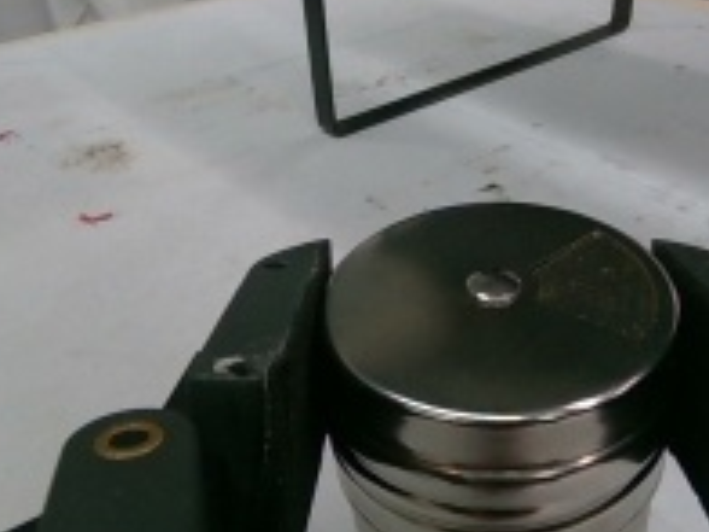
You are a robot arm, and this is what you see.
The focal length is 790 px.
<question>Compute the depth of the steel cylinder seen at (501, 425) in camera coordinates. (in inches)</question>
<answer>Roughly 2.5 in</answer>
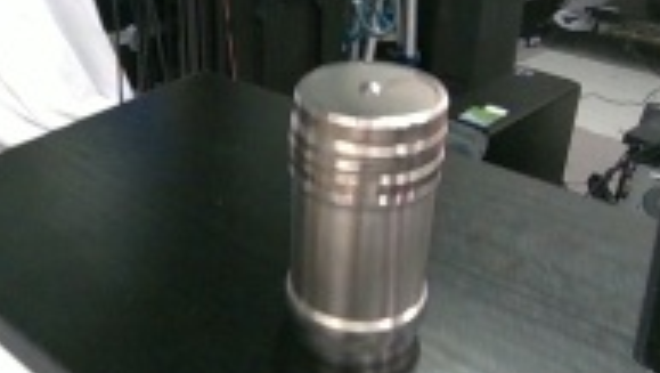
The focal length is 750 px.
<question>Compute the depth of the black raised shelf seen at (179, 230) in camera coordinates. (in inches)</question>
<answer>Roughly 11.0 in</answer>
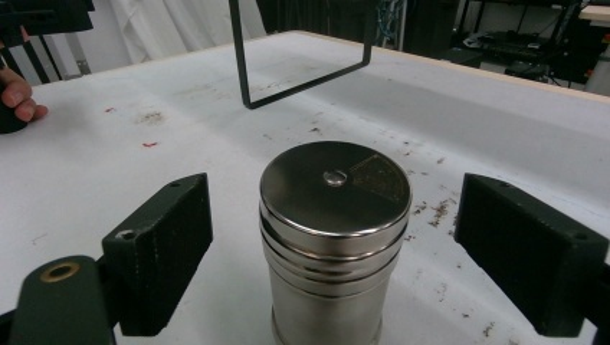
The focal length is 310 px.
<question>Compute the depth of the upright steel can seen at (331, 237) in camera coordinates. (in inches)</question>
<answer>Roughly 2.7 in</answer>
